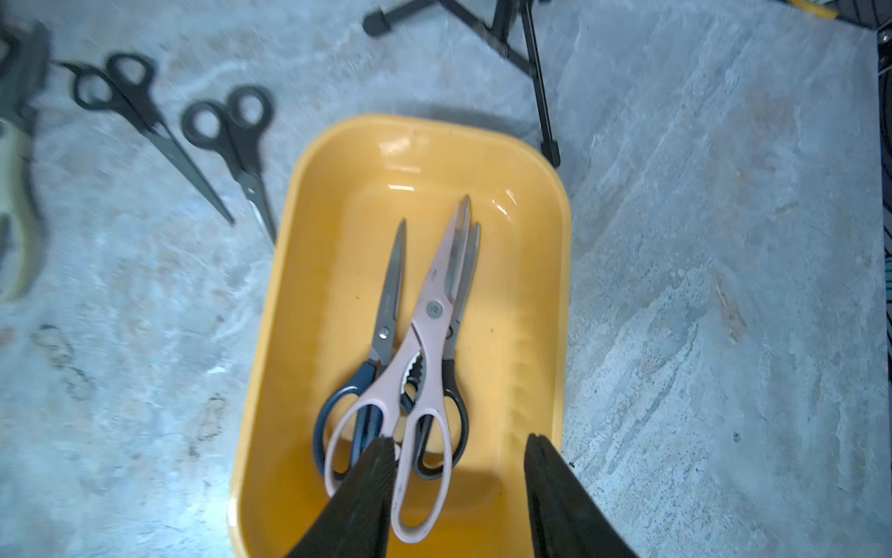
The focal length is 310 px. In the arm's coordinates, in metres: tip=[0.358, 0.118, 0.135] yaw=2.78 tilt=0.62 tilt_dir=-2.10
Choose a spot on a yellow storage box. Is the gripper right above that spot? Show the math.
Yellow storage box: pixel (309, 271)
Spot straight below the gripper: (434, 384)
Gap right in the image ≈ -0.079 m
Gap up in the image ≈ 0.065 m
Image right, in the arm's axes = (cos(yaw), sin(yaw)) = (cos(2.78), sin(2.78)) = (-0.935, 0.354)
Image up, in the arm's axes = (-sin(yaw), cos(yaw)) = (-0.354, -0.935)
Move = gap right × image right + gap up × image up = -0.079 × (-0.935, 0.354) + 0.065 × (-0.354, -0.935) = (0.051, -0.089) m
Target = tip + move = (0.358, 0.118) + (0.051, -0.089) = (0.409, 0.029) m
Length of the move = √(0.051² + (-0.089)²) = 0.103 m
Lined up (within 0.02 m)? 0.103 ≥ 0.02, so no
